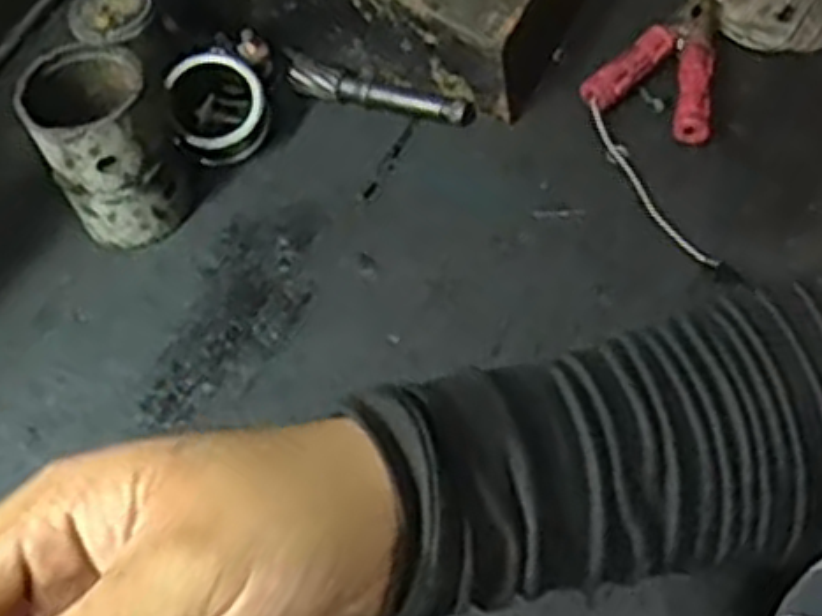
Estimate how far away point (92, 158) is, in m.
0.634
